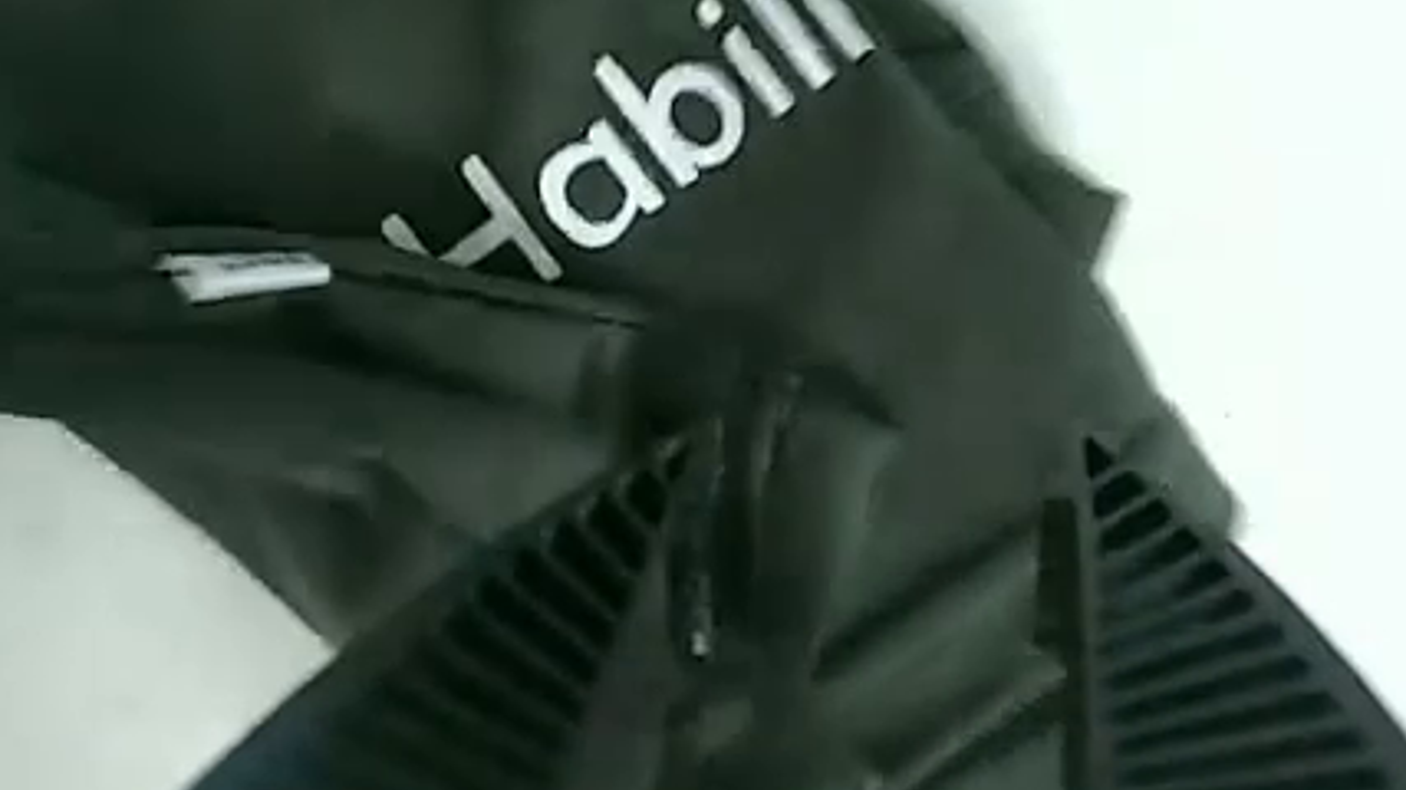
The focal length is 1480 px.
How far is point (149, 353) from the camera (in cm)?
18.5
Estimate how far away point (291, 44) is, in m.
0.187
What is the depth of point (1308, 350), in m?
0.227
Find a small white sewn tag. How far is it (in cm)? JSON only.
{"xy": [245, 278], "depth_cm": 18.5}
